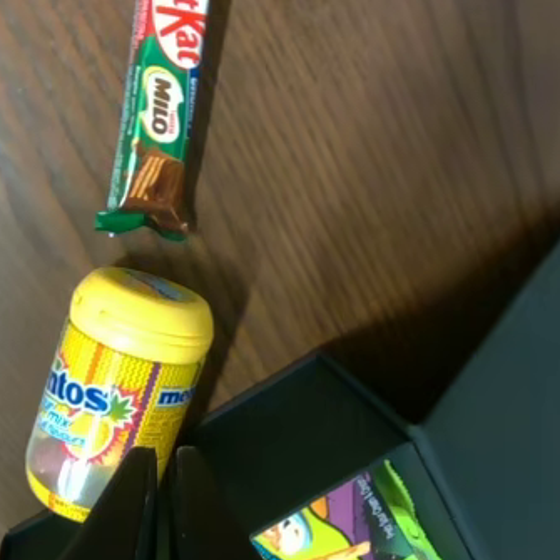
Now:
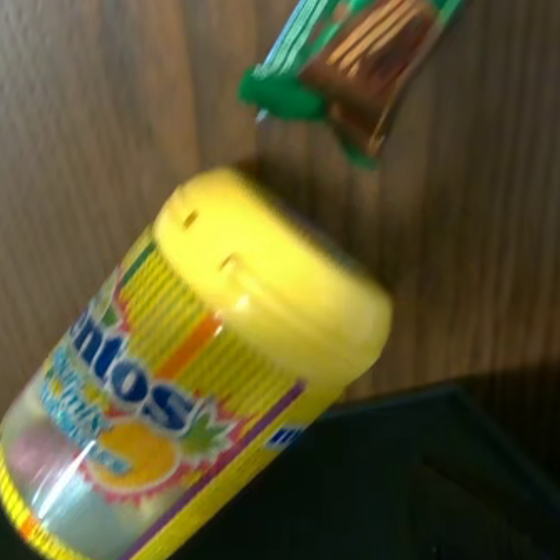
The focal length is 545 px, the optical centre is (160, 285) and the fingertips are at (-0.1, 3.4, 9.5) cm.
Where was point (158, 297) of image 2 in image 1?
[75, 344]
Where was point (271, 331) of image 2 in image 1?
[130, 342]
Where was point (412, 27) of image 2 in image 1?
[164, 168]
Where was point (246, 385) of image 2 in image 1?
[128, 373]
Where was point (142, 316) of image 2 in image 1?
[71, 357]
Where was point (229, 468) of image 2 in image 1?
[143, 424]
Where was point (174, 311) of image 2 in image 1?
[83, 348]
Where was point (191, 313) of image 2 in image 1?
[90, 346]
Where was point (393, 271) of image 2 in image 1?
[240, 290]
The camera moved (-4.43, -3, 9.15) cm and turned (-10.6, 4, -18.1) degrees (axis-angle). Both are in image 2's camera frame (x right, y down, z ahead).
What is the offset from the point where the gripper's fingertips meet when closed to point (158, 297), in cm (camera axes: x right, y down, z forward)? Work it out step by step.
Same point in image 1: (75, 344)
Lens distortion: small
With the camera's turn undone = (75, 344) rotated by (10.6, -4, 18.1) degrees = (37, 209)
Disparity in x = 37 − 158 = -121 px
Pixels from centre = 37 − 160 = -123 px
Depth = (focal length × move right − pixels from centre × move ahead) / disparity = (545 × (-4.43) − (-123) × 9.15) / (-121) = (-2414.35 − (-1125.45)) / (-121) = -1288.9 / (-121) = 10.7 cm
Right of the camera = (x − centre x) × depth / focal length = (158 − 160) × 10.7 / 545 = 0.0 cm
Down from the camera = (y − centre y) × depth / focal length = (297 − 285) × 10.7 / 545 = 0.2 cm
Offset = (right, down, depth) − fingertips = (0.0, 0.2, 10.7) − (-0.1, 3.4, 9.5) = (0.1, -3.2, 1.2) cm
Between the fingers? no
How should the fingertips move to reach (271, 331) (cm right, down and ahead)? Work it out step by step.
Same point in image 1: (130, 342)
Lens distortion: small
With the camera's turn undone = (130, 342) rotated by (10.6, -4, 18.1) degrees = (92, 224)
Disparity in x = 92 − 271 = -179 px
Pixels from centre = 92 − 160 = -68 px
Depth = (focal length × move right − pixels from centre × move ahead) / disparity = (545 × (-4.43) − (-68) × 9.15) / (-179) = (-2414.35 − (-622.2)) / (-179) = -1792.15 / (-179) = 10.0 cm
Right of the camera = (x − centre x) × depth / focal length = (271 − 160) × 10.0 / 545 = 2.0 cm
Down from the camera = (y − centre y) × depth / focal length = (331 − 285) × 10.0 / 545 = 0.8 cm
Offset = (right, down, depth) − fingertips = (2.0, 0.8, 10.0) − (-0.1, 3.4, 9.5) = (2.1, -2.6, 0.5) cm
Between the fingers? no
